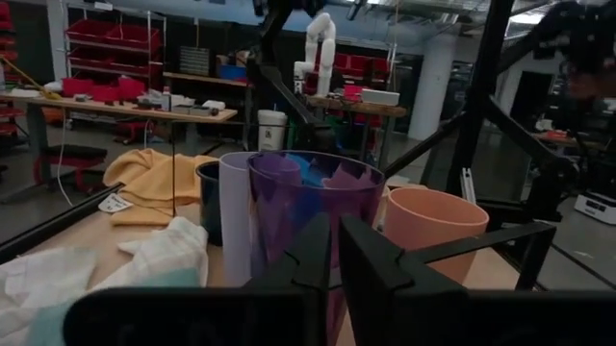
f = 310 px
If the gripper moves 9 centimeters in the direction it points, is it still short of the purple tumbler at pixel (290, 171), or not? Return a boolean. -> true
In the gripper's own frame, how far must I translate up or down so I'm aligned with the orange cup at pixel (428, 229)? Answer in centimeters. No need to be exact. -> In gripper coordinates, the vertical correction needed to align with the orange cup at pixel (428, 229) is 6 centimeters down.
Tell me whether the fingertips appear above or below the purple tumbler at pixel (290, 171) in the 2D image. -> The fingertips appear below the purple tumbler at pixel (290, 171) in the 2D image.
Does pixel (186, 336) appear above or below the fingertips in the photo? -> In the photo, pixel (186, 336) is below the fingertips.
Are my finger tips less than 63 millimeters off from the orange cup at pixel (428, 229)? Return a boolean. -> false
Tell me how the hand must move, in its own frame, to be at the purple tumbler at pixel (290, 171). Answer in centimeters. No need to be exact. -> Go 3 centimeters left, 3 centimeters down and 14 centimeters forward.
